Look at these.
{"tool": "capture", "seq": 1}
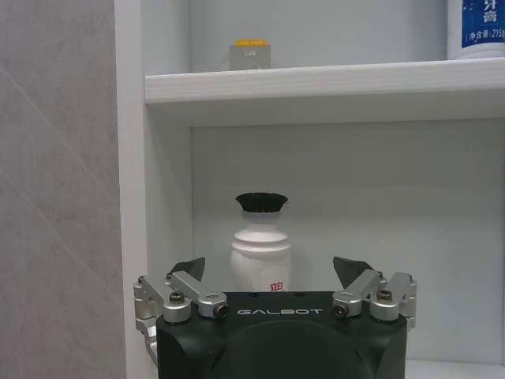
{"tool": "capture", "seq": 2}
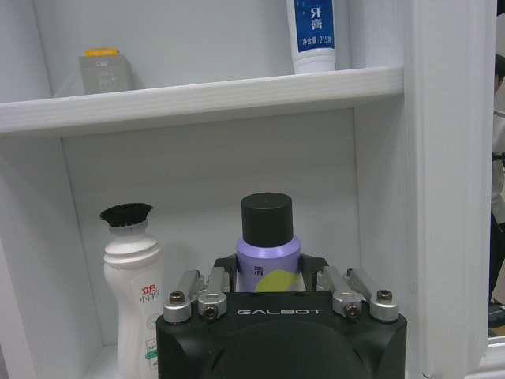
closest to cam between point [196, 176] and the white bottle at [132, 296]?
The white bottle at [132, 296]
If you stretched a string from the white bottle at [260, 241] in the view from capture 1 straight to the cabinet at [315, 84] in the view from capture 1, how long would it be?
Approx. 102 millimetres
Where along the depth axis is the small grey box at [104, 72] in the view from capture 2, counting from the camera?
Approx. 237 millimetres
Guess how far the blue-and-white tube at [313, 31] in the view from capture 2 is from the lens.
Approx. 229 millimetres
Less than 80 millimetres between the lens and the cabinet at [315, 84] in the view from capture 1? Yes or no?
No
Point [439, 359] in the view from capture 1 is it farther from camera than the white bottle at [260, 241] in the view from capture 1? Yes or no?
Yes
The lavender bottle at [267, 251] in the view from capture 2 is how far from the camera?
Approx. 201 millimetres
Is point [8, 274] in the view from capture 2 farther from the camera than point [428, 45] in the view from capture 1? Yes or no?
No
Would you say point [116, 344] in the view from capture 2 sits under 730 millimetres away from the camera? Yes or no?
Yes
